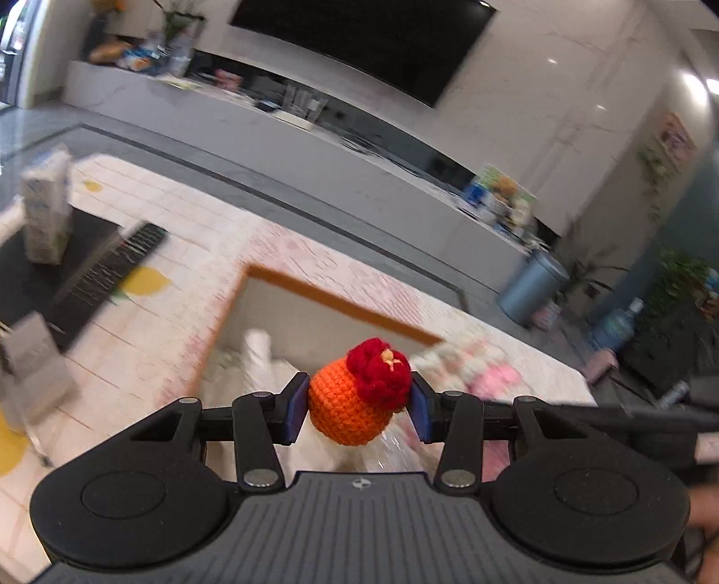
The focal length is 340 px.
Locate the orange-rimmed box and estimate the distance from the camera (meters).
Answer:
[332,299], 0.279 meters

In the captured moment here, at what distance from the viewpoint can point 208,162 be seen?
4.812 ft

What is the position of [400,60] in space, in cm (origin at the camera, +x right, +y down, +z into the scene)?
(19.8, -113.4, 135.5)

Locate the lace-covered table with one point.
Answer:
(180, 234)

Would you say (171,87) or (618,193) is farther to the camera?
(618,193)

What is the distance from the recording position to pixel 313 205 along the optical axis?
159.3cm

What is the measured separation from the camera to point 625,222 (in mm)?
1795

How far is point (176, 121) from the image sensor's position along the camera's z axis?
1.420 metres

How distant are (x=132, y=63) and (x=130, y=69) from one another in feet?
0.122

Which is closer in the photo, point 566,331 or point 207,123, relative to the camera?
point 207,123

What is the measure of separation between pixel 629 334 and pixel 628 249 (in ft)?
2.157

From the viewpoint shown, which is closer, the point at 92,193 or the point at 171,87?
the point at 92,193

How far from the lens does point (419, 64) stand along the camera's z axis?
1360mm

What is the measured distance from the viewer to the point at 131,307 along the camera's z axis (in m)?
0.292

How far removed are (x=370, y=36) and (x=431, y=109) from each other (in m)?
0.514

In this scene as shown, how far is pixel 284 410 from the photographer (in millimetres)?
107

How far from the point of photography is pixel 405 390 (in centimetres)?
12.5

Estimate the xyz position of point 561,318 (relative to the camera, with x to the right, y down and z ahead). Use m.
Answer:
(1.550, 0.191, 2.244)

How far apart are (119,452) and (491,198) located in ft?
6.344
